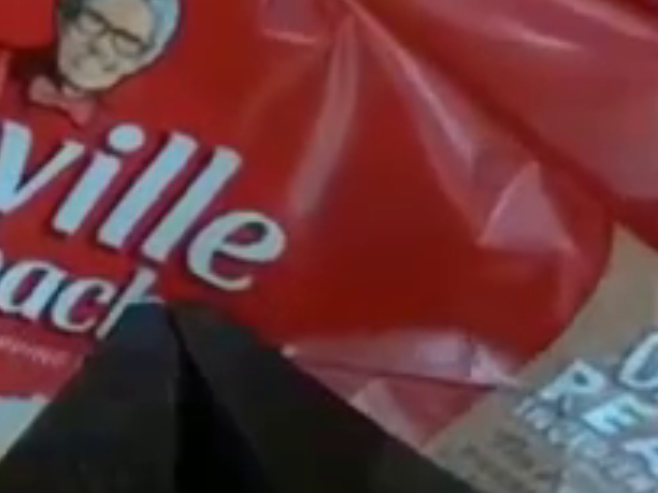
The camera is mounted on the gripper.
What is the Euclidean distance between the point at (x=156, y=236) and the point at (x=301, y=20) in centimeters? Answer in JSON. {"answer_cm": 2.5}
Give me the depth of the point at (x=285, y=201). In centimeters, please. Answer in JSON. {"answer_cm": 10.4}
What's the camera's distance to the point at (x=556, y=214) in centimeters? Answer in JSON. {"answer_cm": 11.1}
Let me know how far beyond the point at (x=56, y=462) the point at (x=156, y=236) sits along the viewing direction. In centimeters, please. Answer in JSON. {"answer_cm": 3.5}
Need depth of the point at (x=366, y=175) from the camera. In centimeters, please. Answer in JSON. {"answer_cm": 10.4}
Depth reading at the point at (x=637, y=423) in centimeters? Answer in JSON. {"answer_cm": 12.2}
